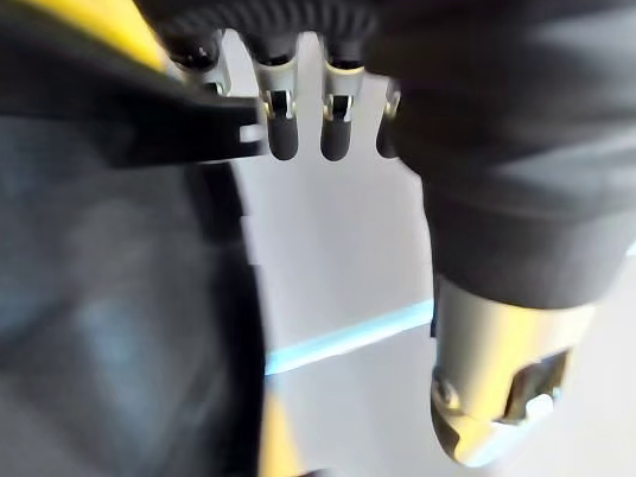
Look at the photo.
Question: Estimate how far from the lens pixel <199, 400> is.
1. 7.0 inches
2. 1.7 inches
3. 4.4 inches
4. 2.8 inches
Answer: 3. 4.4 inches

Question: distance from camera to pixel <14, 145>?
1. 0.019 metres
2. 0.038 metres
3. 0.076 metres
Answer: 3. 0.076 metres

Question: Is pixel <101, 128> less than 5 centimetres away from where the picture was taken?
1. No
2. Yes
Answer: 1. No

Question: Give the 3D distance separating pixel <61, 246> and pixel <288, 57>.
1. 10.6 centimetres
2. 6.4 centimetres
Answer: 1. 10.6 centimetres

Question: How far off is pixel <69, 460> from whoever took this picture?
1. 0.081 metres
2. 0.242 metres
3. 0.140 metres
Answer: 1. 0.081 metres

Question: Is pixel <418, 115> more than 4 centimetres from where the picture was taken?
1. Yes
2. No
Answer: 1. Yes

